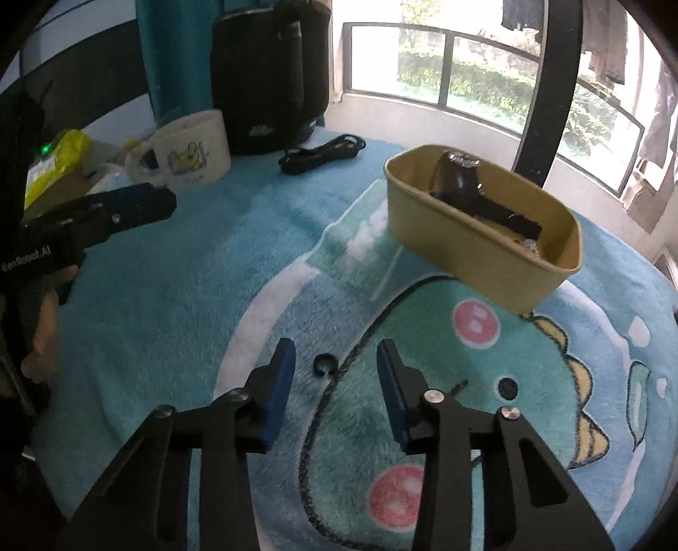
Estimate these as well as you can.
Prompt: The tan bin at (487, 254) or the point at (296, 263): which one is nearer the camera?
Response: The tan bin at (487, 254).

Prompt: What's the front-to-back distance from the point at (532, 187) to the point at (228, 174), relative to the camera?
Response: 4.3 in.

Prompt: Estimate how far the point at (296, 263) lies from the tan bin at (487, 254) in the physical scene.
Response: 5.2 in.

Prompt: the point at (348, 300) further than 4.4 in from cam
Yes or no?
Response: Yes.

